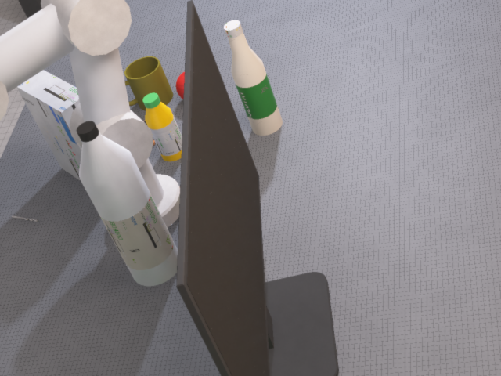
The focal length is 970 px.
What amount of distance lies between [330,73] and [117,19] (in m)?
0.564

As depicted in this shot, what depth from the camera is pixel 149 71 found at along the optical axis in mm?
2018

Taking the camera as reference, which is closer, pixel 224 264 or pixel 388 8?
pixel 224 264

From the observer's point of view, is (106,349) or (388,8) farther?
(388,8)

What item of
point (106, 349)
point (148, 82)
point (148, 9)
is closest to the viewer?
point (106, 349)

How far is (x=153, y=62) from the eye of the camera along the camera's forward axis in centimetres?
199.7

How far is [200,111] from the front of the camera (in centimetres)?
125.1

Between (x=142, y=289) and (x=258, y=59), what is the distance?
466mm

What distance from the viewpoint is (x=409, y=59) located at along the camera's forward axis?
1.872 metres

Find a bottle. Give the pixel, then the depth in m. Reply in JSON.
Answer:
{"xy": [163, 128], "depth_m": 1.797}

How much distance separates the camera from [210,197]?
1191 millimetres

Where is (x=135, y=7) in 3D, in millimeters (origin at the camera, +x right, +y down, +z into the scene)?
(-278, -438, 2346)

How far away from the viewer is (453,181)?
62.58 inches

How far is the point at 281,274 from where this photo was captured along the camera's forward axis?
5.073ft

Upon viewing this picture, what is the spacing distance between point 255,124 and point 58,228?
0.416 meters

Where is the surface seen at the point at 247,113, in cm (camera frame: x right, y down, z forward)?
(-0.5, -14.0, 180.6)

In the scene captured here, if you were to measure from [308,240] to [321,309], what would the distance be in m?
0.161

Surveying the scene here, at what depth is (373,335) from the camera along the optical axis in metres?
1.403
